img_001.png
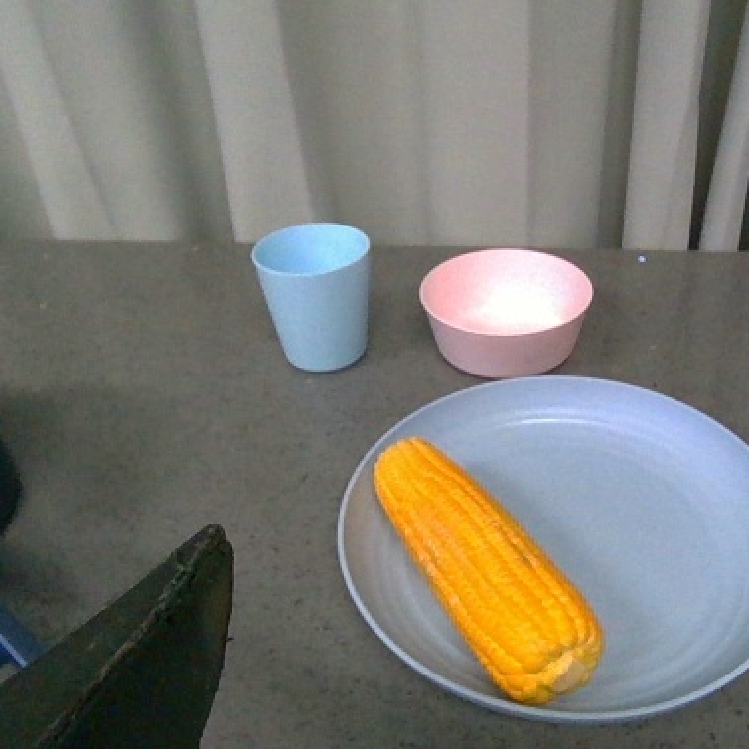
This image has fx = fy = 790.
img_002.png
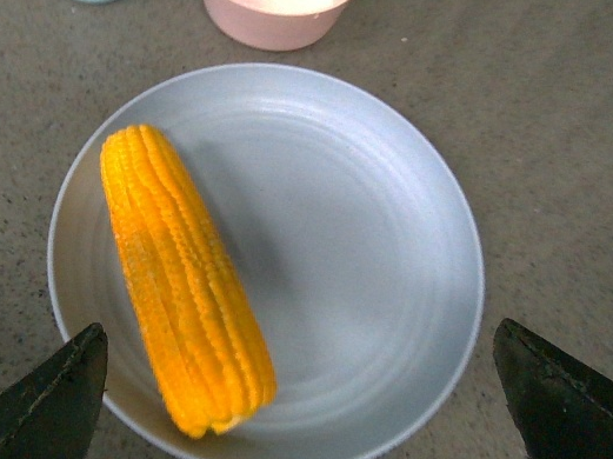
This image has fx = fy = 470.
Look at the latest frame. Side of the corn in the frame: left.
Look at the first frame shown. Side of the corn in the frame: right.
